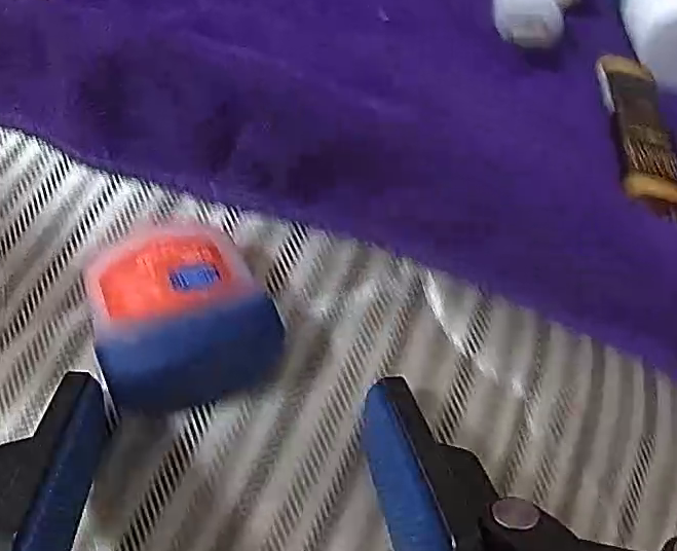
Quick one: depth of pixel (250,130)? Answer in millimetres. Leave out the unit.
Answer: 132
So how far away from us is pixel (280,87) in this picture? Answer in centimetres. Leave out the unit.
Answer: 13
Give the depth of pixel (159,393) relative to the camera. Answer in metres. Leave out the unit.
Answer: 0.11
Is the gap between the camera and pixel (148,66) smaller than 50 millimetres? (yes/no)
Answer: No
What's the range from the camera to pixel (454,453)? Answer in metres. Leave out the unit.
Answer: 0.10
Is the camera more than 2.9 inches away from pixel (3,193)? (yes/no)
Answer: Yes
